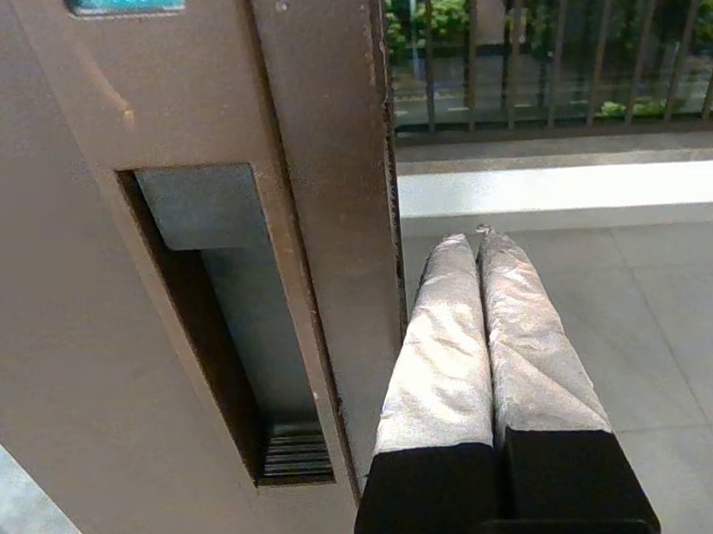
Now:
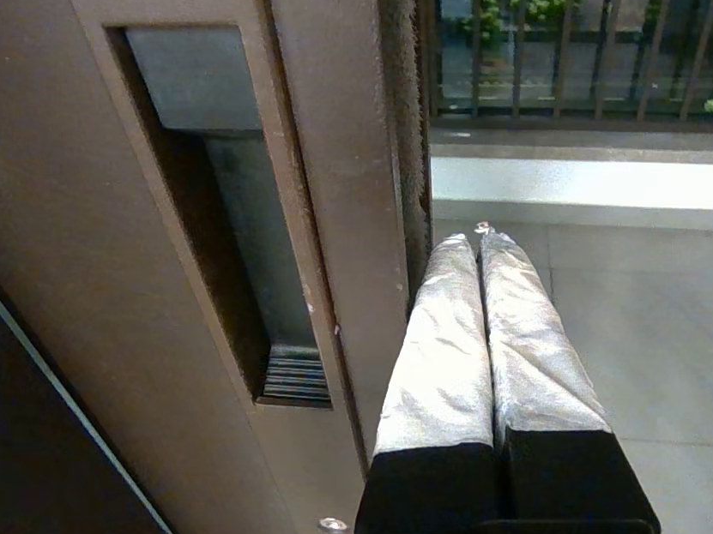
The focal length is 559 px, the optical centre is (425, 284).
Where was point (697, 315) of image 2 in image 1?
[581, 310]
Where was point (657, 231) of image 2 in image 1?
[541, 232]
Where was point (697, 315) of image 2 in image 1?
[580, 310]
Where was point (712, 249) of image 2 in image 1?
[592, 245]
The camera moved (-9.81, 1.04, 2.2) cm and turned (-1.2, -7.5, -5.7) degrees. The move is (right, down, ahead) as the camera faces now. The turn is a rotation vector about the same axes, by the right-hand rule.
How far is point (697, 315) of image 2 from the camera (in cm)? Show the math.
Match in image 1: (580, 310)
Lens distortion: small
Corrected for the turn = (580, 310) rotated by (1.2, 7.5, 5.7) degrees = (659, 319)
Shift in x = 659 − 697 = -38 px
Pixels from centre = 659 − 425 = 234 px
Depth = (focal length × move right − pixels from centre × move ahead) ÷ shift = (559 × (-9.81) − 234 × 2.2) ÷ (-38) = (-5483.79 − 514.8) ÷ (-38) = -5998.59 ÷ (-38) = 157.9 cm
